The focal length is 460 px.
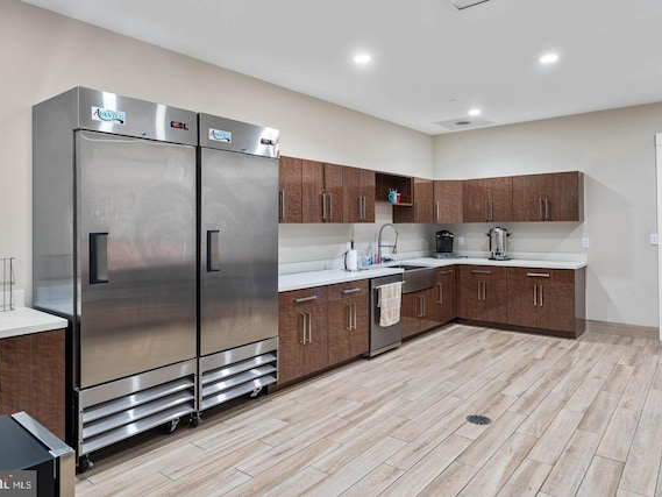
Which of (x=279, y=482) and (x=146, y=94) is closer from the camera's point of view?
(x=279, y=482)

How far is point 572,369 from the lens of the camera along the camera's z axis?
423 cm

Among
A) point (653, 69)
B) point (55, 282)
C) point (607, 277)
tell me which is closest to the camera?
point (55, 282)

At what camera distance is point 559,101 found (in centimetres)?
511

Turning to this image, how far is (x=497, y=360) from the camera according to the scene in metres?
4.54

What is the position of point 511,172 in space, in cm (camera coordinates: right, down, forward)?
(243, -102, 624)

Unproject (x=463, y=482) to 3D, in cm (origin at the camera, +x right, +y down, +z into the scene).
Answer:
(69, 122, 241)

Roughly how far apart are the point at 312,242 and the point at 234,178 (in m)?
1.78

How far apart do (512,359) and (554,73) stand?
270 centimetres

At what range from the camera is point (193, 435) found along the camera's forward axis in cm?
294

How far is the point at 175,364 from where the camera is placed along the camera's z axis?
9.51ft

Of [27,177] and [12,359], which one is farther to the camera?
[27,177]

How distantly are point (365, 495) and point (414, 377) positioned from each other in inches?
71.8

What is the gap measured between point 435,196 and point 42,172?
192 inches

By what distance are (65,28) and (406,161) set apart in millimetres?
4349

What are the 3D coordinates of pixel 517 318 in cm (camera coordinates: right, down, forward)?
(224, 84, 559)

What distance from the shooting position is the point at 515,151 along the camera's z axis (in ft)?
20.3

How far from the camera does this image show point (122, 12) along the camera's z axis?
9.58ft

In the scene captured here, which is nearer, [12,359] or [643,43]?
[12,359]

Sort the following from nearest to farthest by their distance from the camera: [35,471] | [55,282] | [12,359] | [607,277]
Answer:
1. [35,471]
2. [12,359]
3. [55,282]
4. [607,277]

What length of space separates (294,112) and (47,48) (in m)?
2.24

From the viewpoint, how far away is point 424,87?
4.56 meters

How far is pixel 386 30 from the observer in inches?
128
